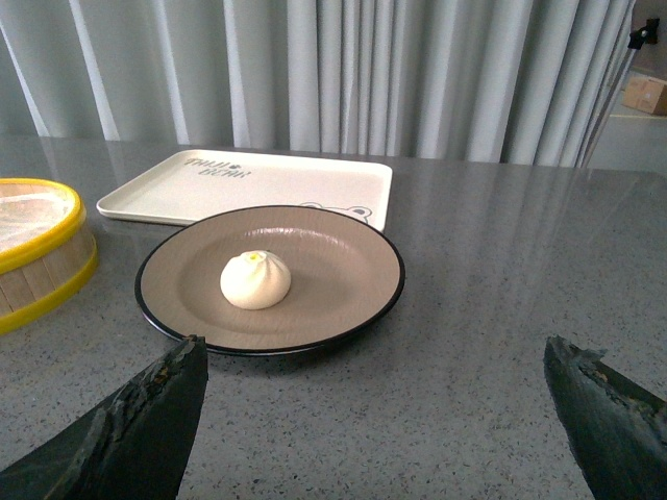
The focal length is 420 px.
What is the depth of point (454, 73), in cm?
69.6
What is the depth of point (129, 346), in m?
0.330
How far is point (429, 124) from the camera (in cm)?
75.0
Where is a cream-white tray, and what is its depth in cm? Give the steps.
Location: (198, 184)
Edges: (124, 185), (389, 193)
Apparent size = sqrt((389 - 124)^2 + (193 - 185)^2) = 265 px
Actual size ≈ 38.2 cm
Distance = focal length * actual size / apparent size = 420 * 38.2 / 265 = 60.5 cm
